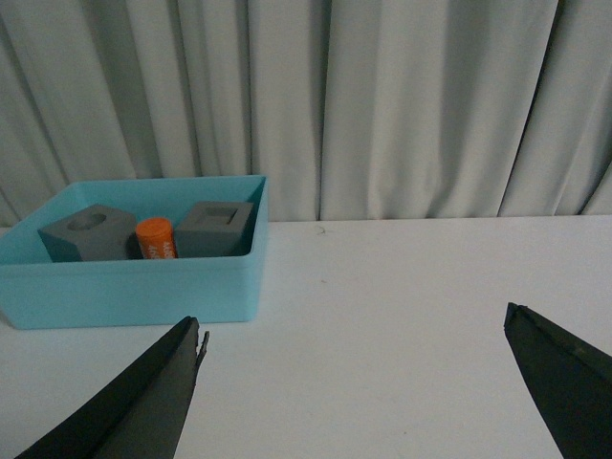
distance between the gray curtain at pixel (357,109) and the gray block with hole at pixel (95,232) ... 0.411 m.
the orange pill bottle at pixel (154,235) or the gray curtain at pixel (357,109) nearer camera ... The orange pill bottle.
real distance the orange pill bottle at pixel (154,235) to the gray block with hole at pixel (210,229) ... 0.073 m.
